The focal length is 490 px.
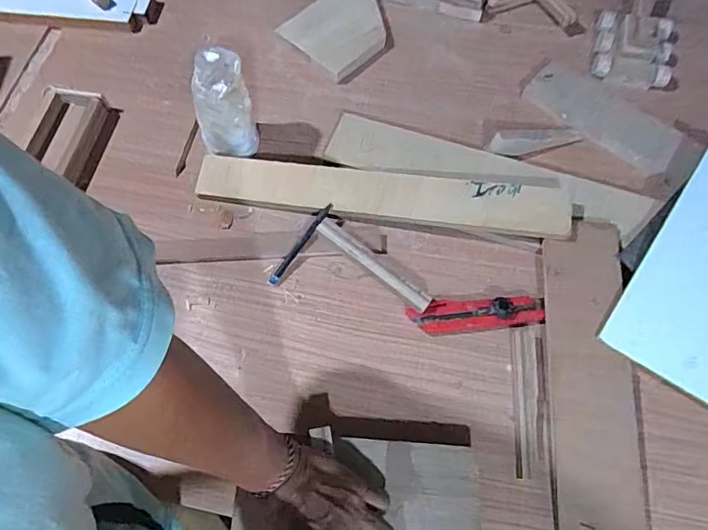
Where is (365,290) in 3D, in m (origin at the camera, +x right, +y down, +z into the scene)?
(0.011, 0.027, 0.510)

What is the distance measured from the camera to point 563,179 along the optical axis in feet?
1.827

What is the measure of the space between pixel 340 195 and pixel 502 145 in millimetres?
195

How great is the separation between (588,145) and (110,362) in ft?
1.870

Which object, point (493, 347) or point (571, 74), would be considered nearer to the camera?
point (493, 347)

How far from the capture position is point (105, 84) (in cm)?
61.2

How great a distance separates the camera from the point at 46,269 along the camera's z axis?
176mm

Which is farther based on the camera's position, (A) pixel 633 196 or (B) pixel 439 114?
(B) pixel 439 114

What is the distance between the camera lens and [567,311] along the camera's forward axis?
0.491m

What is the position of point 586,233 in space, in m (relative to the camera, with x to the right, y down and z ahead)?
(0.235, -0.031, 0.519)

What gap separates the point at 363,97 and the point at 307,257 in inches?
9.25

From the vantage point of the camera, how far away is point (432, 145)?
57.6 centimetres

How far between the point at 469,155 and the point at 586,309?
20.7cm

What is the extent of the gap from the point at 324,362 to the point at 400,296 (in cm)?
10.3

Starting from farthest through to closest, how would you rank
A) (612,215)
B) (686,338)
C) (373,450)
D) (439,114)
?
1. (439,114)
2. (612,215)
3. (686,338)
4. (373,450)

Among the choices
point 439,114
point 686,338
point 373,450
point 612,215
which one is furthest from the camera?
point 439,114

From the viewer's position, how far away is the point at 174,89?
2.018ft

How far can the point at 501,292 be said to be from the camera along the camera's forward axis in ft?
1.694

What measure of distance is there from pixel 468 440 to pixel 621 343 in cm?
16.9

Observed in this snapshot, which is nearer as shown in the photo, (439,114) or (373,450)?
(373,450)

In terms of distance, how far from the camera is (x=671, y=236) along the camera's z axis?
502mm

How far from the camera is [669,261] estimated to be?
0.495 metres

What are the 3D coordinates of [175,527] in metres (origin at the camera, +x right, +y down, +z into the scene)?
(-0.155, 0.228, 0.401)
